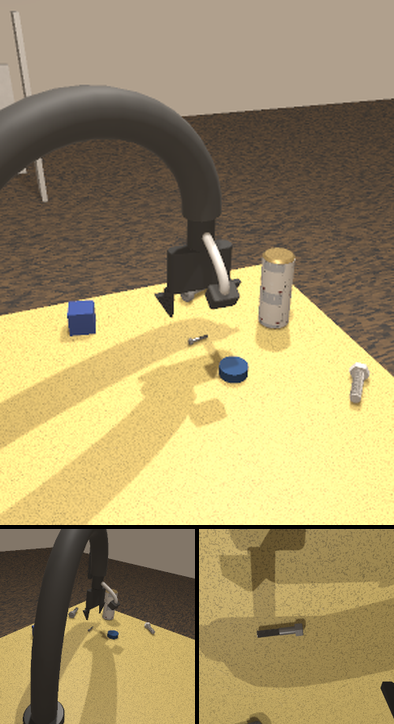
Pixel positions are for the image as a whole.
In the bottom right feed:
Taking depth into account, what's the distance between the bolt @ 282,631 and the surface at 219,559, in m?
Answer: 0.065 m
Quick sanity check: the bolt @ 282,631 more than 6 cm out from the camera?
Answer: yes
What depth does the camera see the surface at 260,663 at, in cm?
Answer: 16.9 cm
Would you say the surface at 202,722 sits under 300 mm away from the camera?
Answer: yes
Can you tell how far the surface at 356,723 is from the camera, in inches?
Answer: 8.9 in
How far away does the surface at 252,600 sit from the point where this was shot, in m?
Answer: 0.138 m
